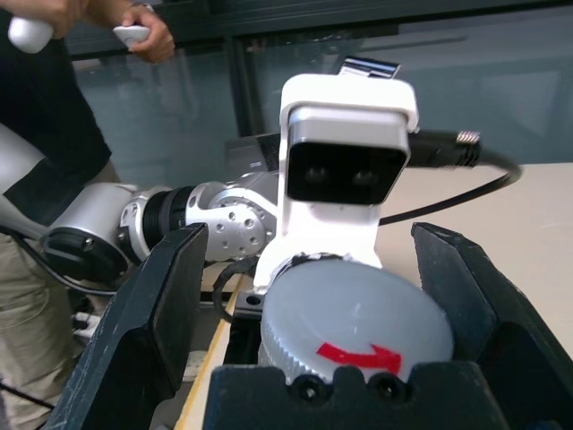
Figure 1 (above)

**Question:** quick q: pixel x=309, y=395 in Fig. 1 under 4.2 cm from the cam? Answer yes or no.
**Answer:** no

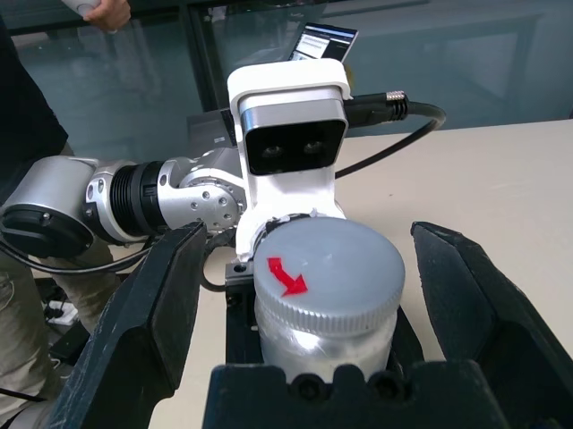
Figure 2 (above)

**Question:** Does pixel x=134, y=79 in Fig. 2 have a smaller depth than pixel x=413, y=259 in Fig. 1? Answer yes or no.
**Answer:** no

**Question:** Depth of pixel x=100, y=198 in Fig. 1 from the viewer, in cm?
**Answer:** 31.0

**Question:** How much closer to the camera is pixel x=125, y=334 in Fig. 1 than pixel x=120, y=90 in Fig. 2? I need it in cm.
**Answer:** 97.8

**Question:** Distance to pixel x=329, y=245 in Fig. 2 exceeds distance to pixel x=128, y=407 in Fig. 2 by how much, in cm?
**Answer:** 4.5

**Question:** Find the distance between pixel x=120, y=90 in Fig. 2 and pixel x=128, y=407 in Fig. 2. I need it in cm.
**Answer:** 115.3

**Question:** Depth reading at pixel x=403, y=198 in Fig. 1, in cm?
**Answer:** 57.2

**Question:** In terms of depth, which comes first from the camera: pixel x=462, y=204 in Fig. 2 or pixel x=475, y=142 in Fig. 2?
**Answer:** pixel x=462, y=204 in Fig. 2

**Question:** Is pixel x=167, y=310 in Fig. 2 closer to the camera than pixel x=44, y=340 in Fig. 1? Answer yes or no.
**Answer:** yes

